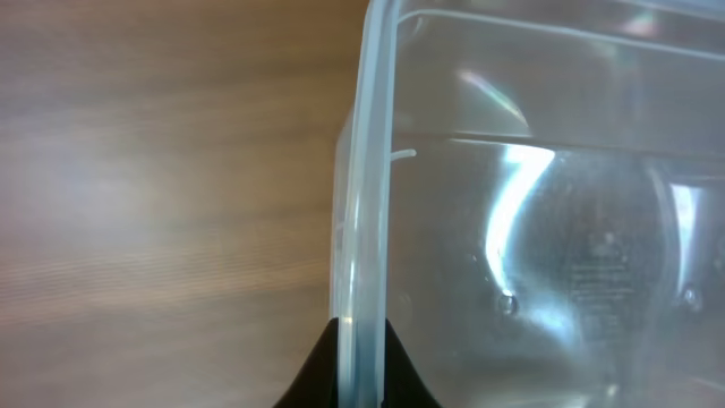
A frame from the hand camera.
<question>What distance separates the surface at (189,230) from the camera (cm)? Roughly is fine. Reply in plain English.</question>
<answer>From the viewpoint of this photo, the surface at (189,230) is 25 centimeters away.</answer>
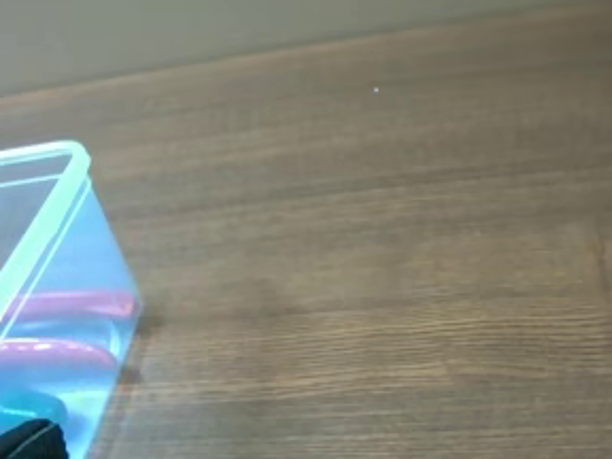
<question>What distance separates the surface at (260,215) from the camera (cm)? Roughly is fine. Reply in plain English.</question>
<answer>From the viewpoint of this photo, the surface at (260,215) is 43 centimeters away.</answer>
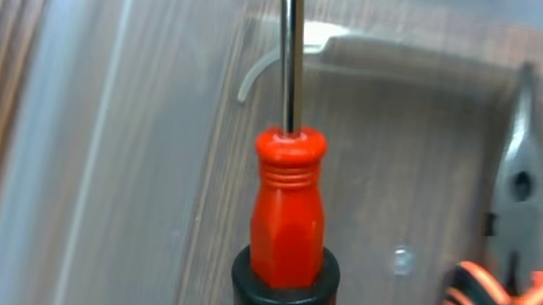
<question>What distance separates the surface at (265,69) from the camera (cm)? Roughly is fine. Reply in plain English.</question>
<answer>From the viewpoint of this photo, the surface at (265,69) is 17 centimeters away.</answer>
